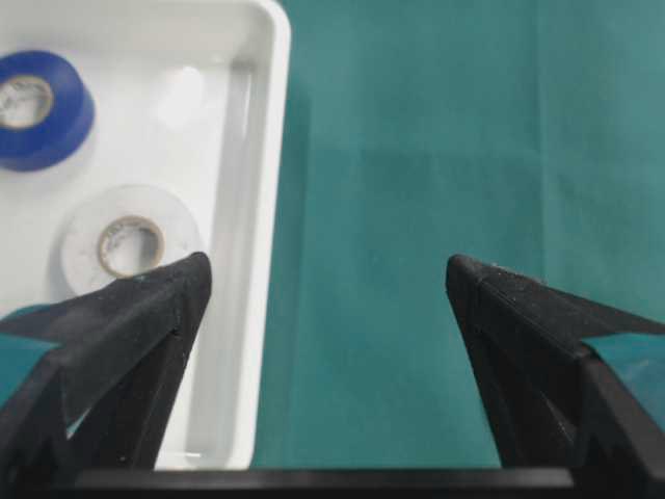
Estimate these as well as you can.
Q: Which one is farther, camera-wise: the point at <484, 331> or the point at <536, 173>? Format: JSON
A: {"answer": "point at <536, 173>"}
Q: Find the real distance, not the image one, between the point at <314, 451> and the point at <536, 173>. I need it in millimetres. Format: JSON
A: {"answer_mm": 210}
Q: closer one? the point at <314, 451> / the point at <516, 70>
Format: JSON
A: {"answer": "point at <314, 451>"}
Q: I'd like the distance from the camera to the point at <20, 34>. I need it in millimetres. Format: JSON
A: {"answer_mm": 424}
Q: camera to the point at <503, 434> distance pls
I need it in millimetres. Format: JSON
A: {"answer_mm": 130}
